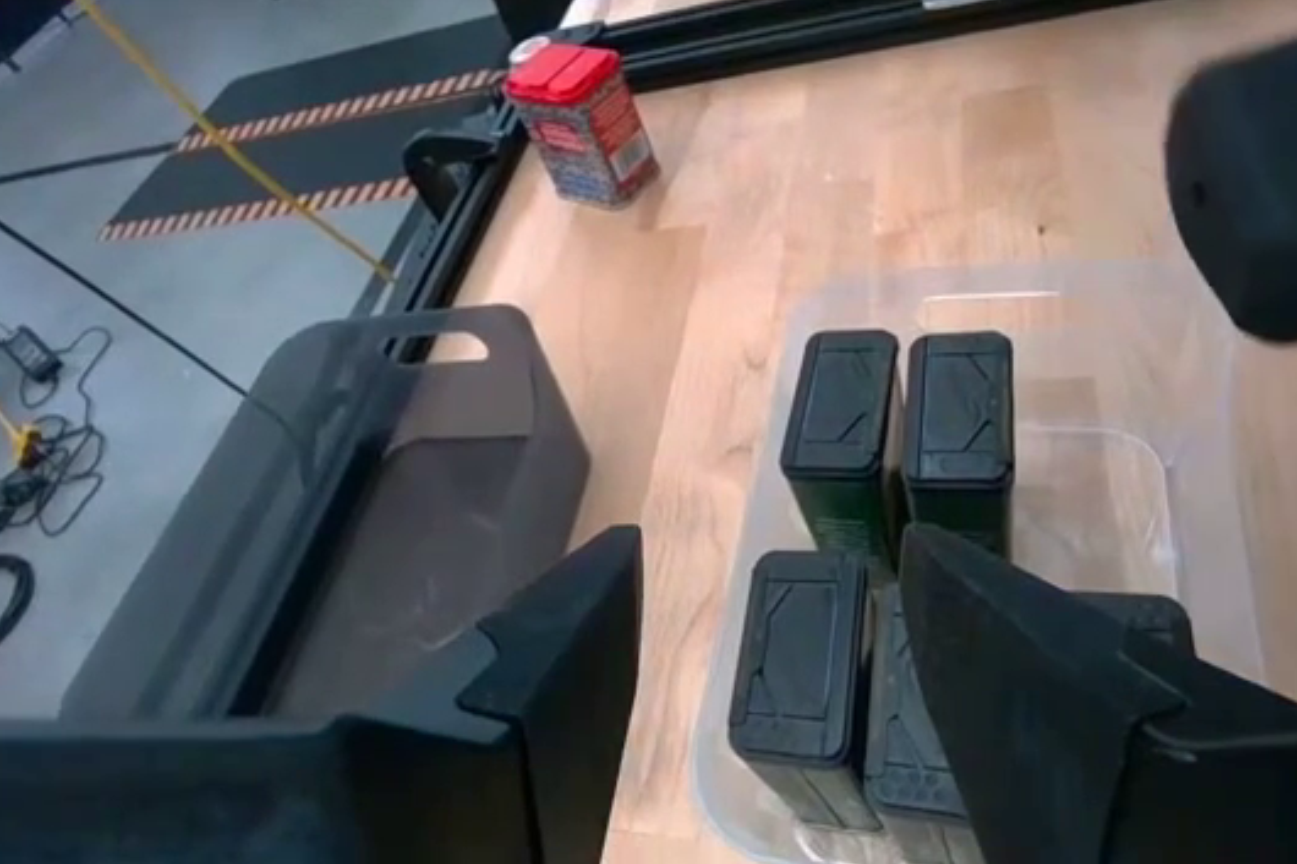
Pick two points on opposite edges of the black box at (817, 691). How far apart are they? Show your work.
Actual span ≈ 3.4 cm
Endpoints: (733, 696), (867, 689)
Span in pixels = √((867 - 733)² + (696 - 689)²) = 134 px
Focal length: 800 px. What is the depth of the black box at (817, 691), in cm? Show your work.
Depth = focal length · actual span / span in pixels = 800 · 3.4 / 134 = 20.3 cm
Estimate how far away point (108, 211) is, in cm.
295.1
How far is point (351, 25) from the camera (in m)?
3.35
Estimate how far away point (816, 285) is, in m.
0.41
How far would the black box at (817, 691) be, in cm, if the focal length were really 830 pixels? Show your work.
Depth = focal length · actual span / span in pixels = 830 · 3.4 / 134 = 21.1 cm
